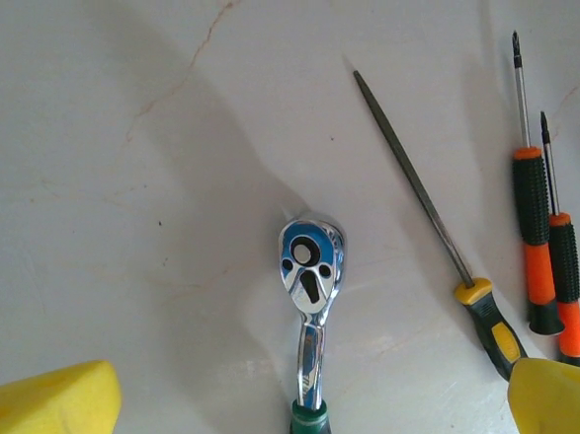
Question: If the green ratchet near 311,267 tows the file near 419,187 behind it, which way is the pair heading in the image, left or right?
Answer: Left

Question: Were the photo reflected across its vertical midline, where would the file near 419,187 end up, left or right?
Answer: Left

